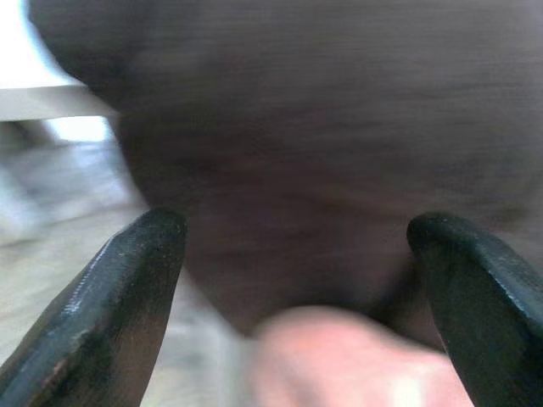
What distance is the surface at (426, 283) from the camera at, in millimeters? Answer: 91 mm.
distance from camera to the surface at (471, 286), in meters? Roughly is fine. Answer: 0.07 m.
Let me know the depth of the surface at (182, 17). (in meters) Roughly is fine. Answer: 0.10 m.
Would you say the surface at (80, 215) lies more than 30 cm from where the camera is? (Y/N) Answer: Y.
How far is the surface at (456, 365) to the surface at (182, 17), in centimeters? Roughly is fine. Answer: 12 cm.
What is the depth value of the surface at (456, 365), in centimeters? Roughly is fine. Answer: 8 cm.
